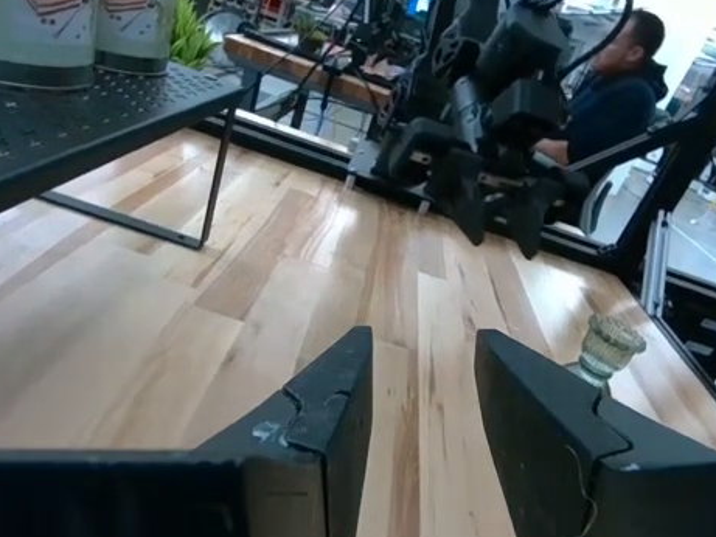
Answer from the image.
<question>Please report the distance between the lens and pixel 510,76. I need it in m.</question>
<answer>About 0.462 metres.</answer>
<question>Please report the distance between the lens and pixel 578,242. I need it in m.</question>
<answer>About 0.763 metres.</answer>
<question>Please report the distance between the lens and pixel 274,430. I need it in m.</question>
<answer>About 0.064 metres.</answer>
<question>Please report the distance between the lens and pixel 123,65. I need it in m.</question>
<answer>About 0.311 metres.</answer>
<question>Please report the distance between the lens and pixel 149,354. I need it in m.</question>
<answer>About 0.314 metres.</answer>
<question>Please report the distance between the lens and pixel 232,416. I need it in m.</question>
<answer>About 0.291 metres.</answer>
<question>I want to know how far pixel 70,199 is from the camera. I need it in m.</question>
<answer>About 0.444 metres.</answer>
